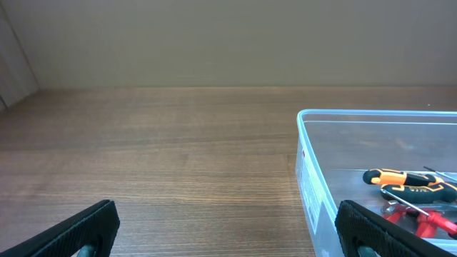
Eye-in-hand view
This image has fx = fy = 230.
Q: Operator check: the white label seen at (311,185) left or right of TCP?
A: Relative to the gripper, the white label seen at (311,185) is on the right.
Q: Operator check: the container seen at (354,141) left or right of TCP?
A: Relative to the gripper, the container seen at (354,141) is on the right.
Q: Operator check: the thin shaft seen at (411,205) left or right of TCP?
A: Relative to the gripper, the thin shaft seen at (411,205) is on the right.
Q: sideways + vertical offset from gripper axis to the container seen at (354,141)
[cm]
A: The in-plane displacement from the gripper axis to the container seen at (354,141) amounts to 17.4 centimetres right and 8.3 centimetres down.
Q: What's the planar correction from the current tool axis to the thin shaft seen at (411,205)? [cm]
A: The alignment correction needed for the thin shaft seen at (411,205) in the gripper's frame is 20.9 centimetres right and 12.1 centimetres down.
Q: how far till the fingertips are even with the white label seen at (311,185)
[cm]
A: Projected onto the approach axis, the distance from the fingertips to the white label seen at (311,185) comes to 11.5 centimetres.
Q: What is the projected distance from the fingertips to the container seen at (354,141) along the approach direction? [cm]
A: Along where the gripper points, the separation between its tips and the container seen at (354,141) is 20.8 centimetres.
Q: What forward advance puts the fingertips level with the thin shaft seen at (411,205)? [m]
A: Ignoring sideways offset, the thin shaft seen at (411,205) is ahead of the fingertips along the gripper's pointing direction by 0.126 metres.
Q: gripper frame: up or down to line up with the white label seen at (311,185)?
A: In gripper coordinates, the vertical direction toward the white label seen at (311,185) is down.
